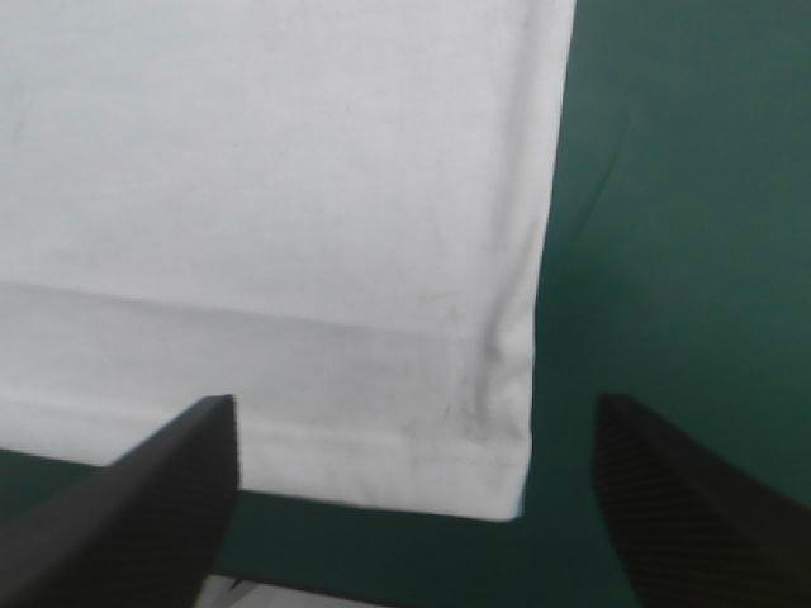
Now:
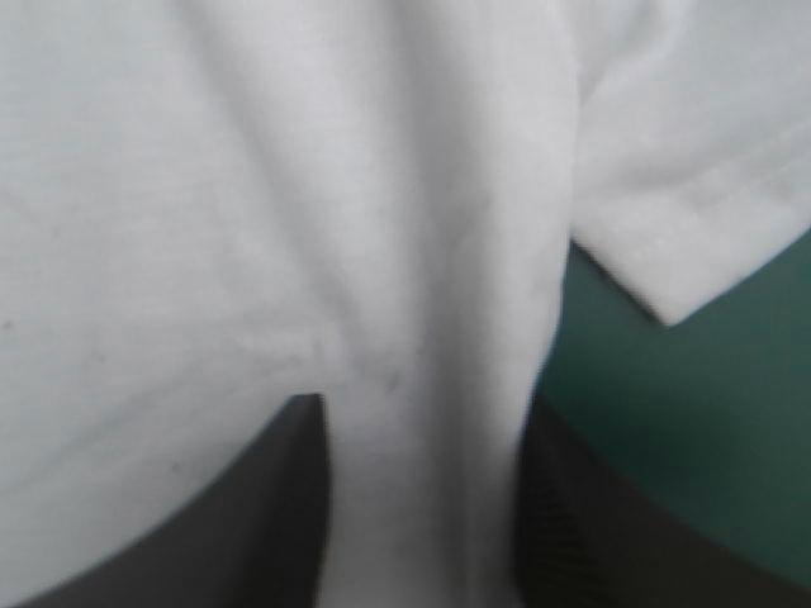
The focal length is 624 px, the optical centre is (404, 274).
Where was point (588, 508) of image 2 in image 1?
on the gripper
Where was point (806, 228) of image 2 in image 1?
out of view
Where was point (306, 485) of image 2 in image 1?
on the gripper
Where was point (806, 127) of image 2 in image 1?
out of view
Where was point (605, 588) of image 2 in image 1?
on the gripper
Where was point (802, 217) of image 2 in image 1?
out of view
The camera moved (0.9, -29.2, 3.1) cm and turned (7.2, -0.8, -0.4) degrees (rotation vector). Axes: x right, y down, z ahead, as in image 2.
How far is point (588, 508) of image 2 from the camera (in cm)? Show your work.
In image 1: it moves with the camera, so can't triangulate
Depth ~ 8.0 cm
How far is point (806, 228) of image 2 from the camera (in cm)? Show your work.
In image 1: out of view, so can't triangulate
Depth ~ 11.7 cm
